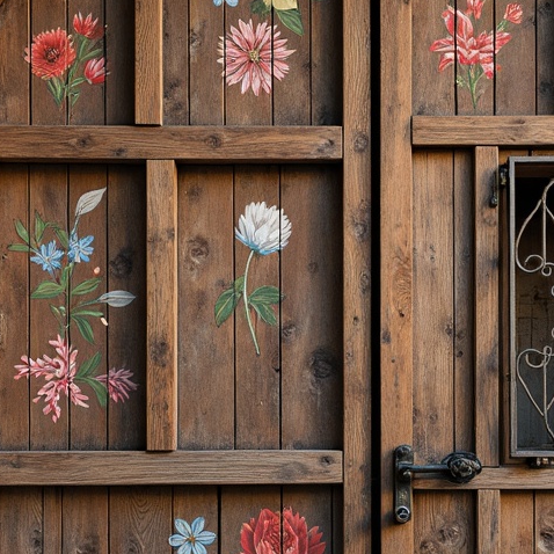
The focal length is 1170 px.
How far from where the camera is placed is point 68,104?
382 centimetres

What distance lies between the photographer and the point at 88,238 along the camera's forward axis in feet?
12.5

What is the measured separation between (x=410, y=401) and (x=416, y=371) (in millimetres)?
99

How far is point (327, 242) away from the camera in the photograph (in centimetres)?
375

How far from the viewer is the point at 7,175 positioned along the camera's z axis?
151 inches

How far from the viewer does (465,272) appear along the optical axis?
3.70m

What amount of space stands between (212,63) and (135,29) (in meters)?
0.27

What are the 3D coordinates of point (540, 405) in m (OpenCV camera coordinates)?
(0.88, 0.43, 3.88)

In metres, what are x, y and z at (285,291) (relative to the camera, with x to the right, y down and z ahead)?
(0.03, 0.05, 3.76)

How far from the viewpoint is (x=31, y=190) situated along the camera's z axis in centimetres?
383

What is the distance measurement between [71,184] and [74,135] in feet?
0.54

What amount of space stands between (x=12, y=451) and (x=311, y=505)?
3.13 feet

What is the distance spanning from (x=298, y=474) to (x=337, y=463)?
13 centimetres

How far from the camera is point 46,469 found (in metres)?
3.71

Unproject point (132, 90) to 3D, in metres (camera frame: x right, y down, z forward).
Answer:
(-0.46, -0.59, 3.77)

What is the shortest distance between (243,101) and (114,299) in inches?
29.8

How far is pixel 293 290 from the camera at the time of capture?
3.75 metres

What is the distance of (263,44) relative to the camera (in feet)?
12.4
